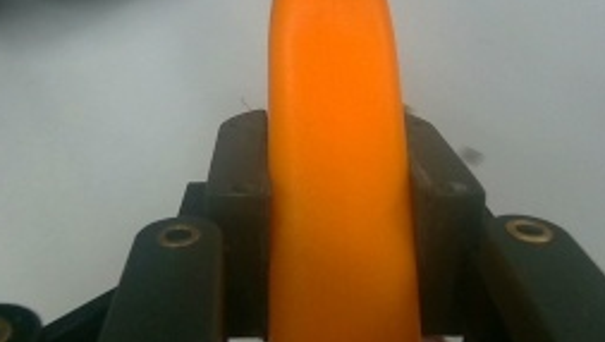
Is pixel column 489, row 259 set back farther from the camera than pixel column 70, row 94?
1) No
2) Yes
1
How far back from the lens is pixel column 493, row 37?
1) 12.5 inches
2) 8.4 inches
2
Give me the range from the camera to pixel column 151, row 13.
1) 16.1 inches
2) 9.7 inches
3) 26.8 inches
2
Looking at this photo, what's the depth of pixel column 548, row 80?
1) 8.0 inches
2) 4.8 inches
1
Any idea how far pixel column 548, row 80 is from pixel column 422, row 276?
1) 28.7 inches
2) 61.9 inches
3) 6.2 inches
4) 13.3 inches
3
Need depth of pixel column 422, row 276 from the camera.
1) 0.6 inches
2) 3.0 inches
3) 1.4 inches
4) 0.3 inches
2
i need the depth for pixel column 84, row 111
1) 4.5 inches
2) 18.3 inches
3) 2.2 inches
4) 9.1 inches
4
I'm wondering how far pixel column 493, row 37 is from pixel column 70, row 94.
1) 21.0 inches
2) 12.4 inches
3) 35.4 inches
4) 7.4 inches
4
